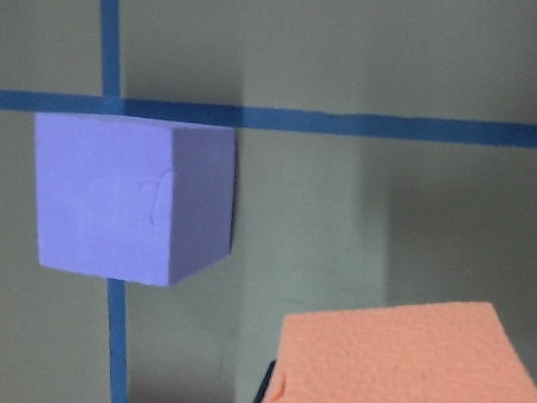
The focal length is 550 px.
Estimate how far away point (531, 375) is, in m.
0.255
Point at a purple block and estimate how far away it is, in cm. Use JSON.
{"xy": [135, 193], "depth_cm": 21.0}
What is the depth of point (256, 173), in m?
0.262
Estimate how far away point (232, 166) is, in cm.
25.9
